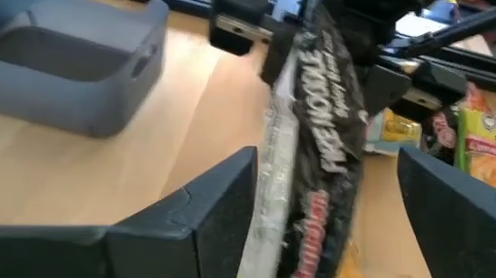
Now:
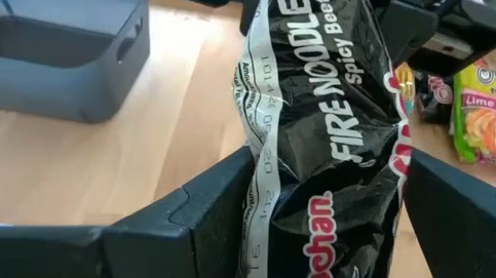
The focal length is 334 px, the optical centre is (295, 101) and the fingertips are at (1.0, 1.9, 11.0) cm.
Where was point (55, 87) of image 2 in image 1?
[68, 100]
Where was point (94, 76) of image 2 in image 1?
[108, 91]
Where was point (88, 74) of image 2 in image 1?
[102, 89]
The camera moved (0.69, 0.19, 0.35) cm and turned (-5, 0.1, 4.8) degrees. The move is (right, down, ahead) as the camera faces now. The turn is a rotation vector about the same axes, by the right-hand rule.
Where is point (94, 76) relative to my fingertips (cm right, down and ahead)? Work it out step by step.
Match in image 1: (108, 91)
Lens distortion: small
Without the rotation = (108, 91) rotated by (5, -0.1, -4.8) degrees = (105, 78)
Disparity in x = 105 - 94 = 11 px
Pixels from centre = 105 - 295 = -190 px
Depth = (focal length × move right - pixels from centre × move ahead) / disparity = (334 × 0.69 - (-190) × 0.35) / 11 = (230.46 - (-66.5)) / 11 = 296.96 / 11 = 27.0 cm
Right of the camera ≈ -16.5 cm
Down from the camera ≈ -2.0 cm
From the fingertips = (right, down, depth) - fingertips = (-16.5, -2.0, 27.0) - (1.0, 1.9, 11.0) = (-17.5, -3.9, 16.0) cm
Between the fingers? no
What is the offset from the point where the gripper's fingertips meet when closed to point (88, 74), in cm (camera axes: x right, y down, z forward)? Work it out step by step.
Match in image 1: (102, 89)
Lens distortion: small
Without the rotation = (102, 89) rotated by (5, -0.1, -4.8) degrees = (99, 76)
Disparity in x = 99 - 88 = 11 px
Pixels from centre = 99 - 295 = -196 px
Depth = (focal length × move right - pixels from centre × move ahead) / disparity = (334 × 0.69 - (-196) × 0.35) / 11 = (230.46 - (-68.6)) / 11 = 299.06 / 11 = 27.2 cm
Right of the camera ≈ -17.1 cm
Down from the camera ≈ -2.2 cm
From the fingertips = (right, down, depth) - fingertips = (-17.1, -2.2, 27.2) - (1.0, 1.9, 11.0) = (-18.1, -4.1, 16.2) cm
Between the fingers? no
